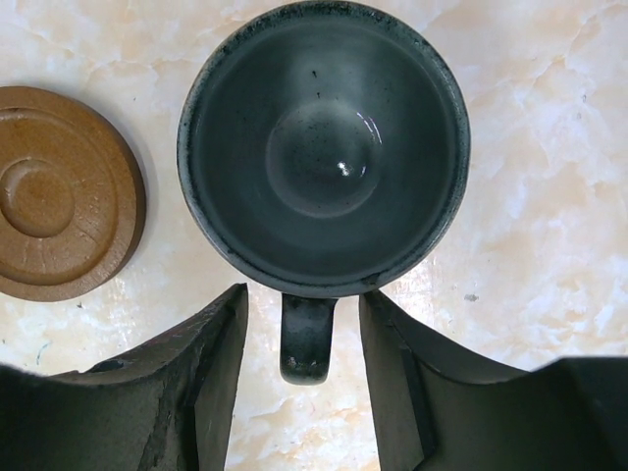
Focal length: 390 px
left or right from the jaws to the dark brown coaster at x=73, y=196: Left.
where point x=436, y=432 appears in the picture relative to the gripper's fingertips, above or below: Below.
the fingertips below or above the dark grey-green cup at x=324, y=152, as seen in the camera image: Below.
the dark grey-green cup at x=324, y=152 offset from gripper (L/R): 0.7 centimeters to the right.
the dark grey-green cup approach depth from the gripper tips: 2.9 centimeters.
